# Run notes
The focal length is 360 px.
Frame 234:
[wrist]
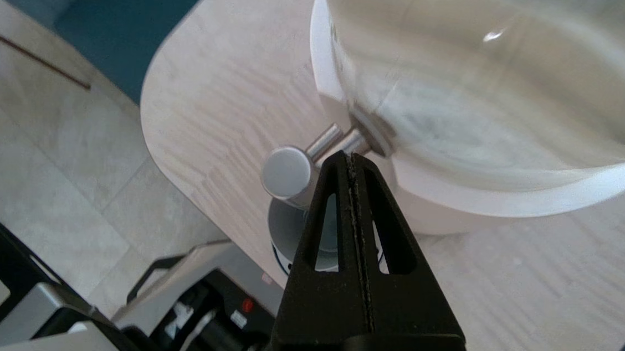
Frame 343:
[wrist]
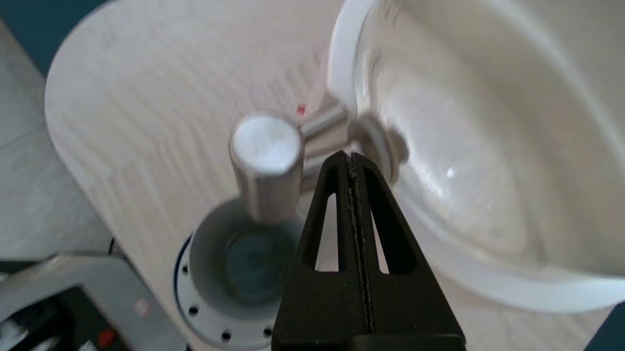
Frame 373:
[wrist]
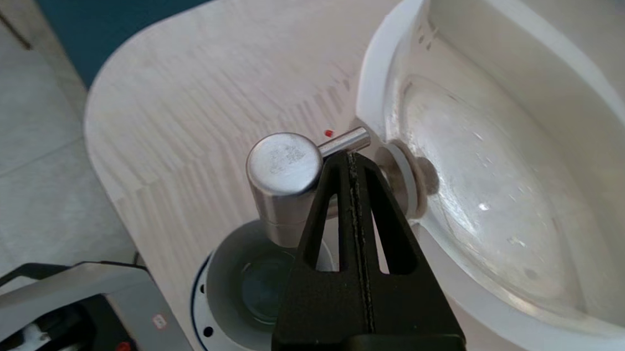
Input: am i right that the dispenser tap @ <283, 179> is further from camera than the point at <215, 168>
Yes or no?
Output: No
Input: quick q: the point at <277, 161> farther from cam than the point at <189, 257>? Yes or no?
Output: No
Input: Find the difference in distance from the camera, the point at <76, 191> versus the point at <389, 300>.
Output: 103.3 centimeters
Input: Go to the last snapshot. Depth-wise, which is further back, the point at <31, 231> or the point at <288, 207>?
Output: The point at <31, 231>
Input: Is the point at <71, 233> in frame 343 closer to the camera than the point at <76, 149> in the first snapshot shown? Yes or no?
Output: Yes
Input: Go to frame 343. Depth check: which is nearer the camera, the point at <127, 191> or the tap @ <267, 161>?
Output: The tap @ <267, 161>
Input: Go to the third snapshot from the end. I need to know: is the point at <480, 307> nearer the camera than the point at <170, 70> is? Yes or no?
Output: Yes
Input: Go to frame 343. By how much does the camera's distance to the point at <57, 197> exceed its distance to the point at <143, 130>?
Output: 67.1 centimeters
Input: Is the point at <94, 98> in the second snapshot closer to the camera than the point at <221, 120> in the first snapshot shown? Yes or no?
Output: Yes
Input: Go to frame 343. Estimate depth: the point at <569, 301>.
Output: 14.4 centimeters
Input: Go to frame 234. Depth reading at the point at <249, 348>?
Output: 92.1 centimeters
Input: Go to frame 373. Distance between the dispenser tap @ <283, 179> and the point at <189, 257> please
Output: 27.7 centimeters
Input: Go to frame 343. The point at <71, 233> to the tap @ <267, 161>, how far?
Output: 115.8 centimeters
